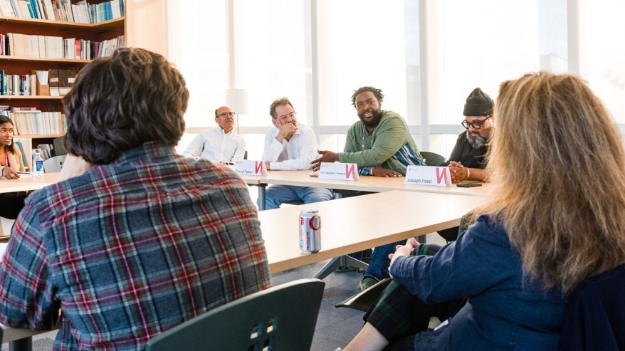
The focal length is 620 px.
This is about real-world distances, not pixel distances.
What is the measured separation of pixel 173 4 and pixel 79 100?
24.5 ft

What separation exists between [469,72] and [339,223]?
11.9 feet

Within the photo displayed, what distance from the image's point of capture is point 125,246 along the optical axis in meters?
1.14

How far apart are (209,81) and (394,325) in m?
6.79

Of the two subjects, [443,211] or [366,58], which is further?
[366,58]

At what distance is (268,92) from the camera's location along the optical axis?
290 inches

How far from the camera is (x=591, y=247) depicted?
124cm

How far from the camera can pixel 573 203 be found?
1.27 metres

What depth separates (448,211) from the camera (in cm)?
265

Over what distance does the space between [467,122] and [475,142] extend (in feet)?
0.45

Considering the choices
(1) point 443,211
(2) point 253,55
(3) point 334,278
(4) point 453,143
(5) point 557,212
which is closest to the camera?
(5) point 557,212

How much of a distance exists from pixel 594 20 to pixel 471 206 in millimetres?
2753

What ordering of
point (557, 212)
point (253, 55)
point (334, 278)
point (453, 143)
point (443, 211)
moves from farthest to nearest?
point (253, 55) > point (453, 143) > point (334, 278) > point (443, 211) > point (557, 212)

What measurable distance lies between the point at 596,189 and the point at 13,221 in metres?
4.89

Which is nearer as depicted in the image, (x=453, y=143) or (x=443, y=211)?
(x=443, y=211)

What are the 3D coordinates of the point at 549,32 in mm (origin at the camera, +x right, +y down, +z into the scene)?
(1923, -1162, 5039)

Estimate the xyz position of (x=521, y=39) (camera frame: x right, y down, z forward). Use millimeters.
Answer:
(1760, -1145, 5227)

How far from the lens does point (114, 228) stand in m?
1.15

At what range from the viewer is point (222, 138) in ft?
19.8

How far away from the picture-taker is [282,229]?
2286mm

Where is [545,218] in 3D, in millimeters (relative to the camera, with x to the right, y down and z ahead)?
(480, 89, 1274)

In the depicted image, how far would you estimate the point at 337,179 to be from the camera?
4.03m

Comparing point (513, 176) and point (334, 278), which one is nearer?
point (513, 176)
